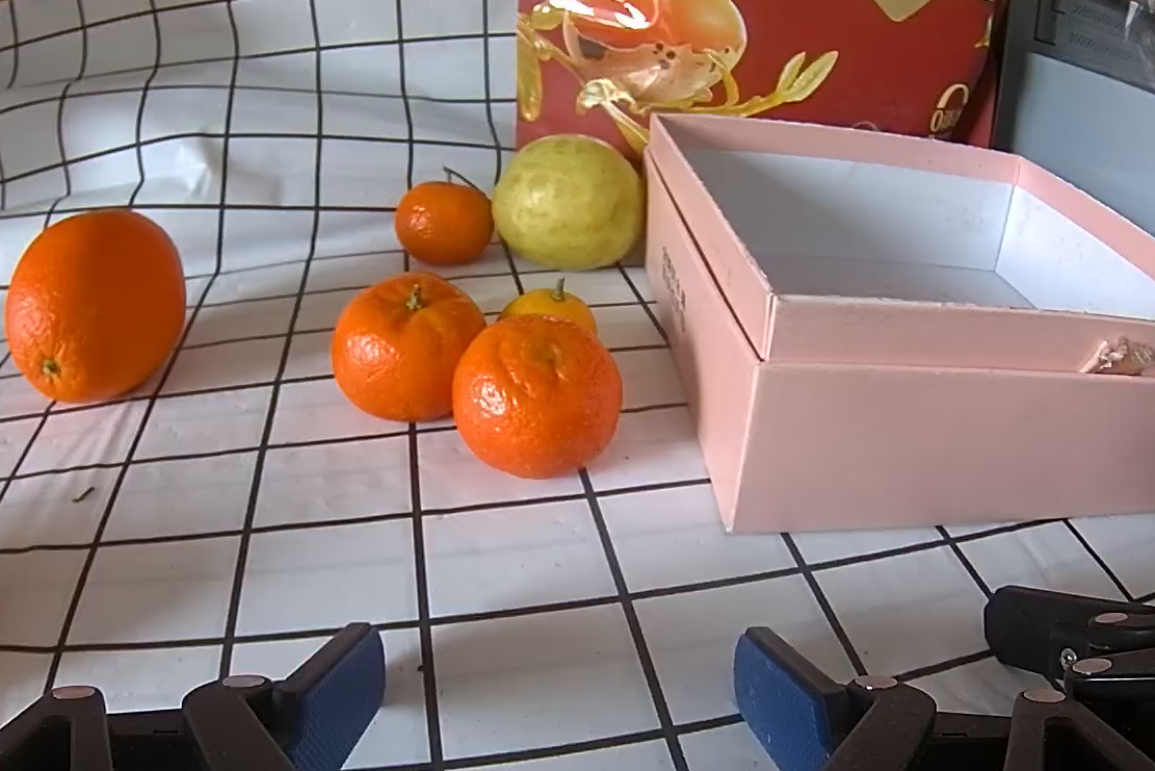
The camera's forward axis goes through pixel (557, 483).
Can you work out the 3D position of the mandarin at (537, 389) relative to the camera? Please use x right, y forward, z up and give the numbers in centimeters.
[-0.4, 20.1, 1.8]
